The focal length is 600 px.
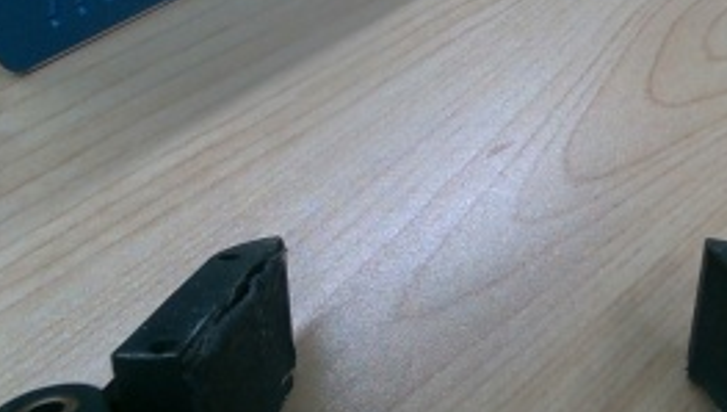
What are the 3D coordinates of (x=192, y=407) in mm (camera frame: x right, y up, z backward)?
(-18, -21, -65)

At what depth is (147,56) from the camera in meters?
0.150

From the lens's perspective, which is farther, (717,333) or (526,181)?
(526,181)

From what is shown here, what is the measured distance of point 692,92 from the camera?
13.0 centimetres

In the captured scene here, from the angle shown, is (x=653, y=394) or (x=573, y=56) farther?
(x=573, y=56)

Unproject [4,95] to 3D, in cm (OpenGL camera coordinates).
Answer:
(-8.0, 2.5, -14.7)

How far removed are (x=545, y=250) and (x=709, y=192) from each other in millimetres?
37

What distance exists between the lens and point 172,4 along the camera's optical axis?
0.523 ft

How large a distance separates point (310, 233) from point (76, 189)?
50mm

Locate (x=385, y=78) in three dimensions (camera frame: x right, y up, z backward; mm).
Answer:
(6, 29, -140)

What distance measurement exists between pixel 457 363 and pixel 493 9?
0.091 meters

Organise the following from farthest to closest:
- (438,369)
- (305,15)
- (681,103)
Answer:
(305,15)
(681,103)
(438,369)

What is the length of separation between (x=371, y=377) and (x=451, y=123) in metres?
0.058

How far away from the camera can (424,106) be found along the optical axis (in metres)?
0.134

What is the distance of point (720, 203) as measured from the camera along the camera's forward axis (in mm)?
114

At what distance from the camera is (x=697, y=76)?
0.132m

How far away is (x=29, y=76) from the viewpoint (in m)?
0.150

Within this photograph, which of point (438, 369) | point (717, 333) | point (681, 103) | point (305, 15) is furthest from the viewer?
point (305, 15)

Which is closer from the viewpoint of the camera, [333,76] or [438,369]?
[438,369]

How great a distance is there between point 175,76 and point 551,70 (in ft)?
0.284

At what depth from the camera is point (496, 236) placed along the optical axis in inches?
4.51

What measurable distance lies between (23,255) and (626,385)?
115 millimetres

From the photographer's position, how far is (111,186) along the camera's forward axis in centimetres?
13.0
